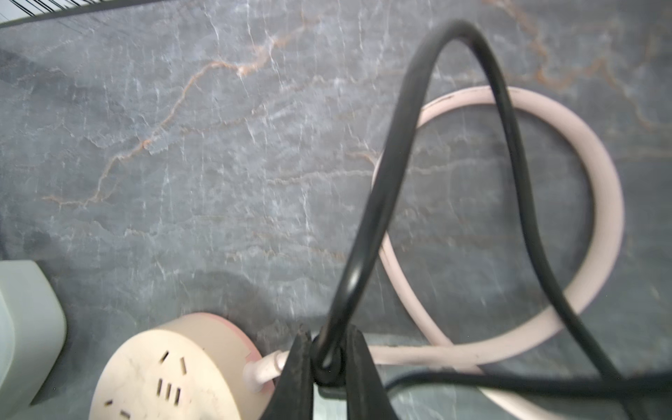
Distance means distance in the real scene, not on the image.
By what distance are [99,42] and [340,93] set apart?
25.0 cm

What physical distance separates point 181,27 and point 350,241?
0.209 meters

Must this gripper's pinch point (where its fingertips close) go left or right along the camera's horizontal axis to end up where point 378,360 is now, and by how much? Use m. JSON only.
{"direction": "right", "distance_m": 0.023}

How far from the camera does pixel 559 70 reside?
108 mm

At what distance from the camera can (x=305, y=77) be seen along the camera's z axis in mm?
148

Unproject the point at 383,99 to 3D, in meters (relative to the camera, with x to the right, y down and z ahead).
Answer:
(0.031, -0.057, 0.132)

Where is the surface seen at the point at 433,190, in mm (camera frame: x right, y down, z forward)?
(53, -9, 119)

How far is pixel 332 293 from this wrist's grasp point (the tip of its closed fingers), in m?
0.034

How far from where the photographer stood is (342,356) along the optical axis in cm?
8.1

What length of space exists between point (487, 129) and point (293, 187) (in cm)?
10.6

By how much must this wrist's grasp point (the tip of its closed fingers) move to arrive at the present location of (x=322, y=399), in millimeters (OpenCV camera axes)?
(-4, 44, 29)

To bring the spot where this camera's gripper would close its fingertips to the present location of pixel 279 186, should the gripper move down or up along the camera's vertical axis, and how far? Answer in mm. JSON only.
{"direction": "up", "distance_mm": 64}

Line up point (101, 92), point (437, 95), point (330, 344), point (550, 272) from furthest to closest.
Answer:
1. point (101, 92)
2. point (437, 95)
3. point (550, 272)
4. point (330, 344)

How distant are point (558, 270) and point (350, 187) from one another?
99 millimetres

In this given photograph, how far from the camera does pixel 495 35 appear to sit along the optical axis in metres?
0.117

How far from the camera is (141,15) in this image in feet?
0.674

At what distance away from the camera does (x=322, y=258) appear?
133mm

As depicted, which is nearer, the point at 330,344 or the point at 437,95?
the point at 330,344

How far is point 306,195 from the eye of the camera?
0.458 feet

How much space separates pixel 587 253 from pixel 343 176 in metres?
0.112

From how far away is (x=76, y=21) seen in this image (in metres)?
0.237

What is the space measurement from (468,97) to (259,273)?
0.145 m

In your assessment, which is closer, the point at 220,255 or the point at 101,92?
the point at 220,255

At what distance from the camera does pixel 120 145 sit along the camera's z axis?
0.642 ft

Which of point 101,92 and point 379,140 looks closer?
point 379,140

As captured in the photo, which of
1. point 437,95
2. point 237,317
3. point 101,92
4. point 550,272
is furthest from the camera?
point 101,92

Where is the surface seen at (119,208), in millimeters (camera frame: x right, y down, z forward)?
(-167, 0, 188)
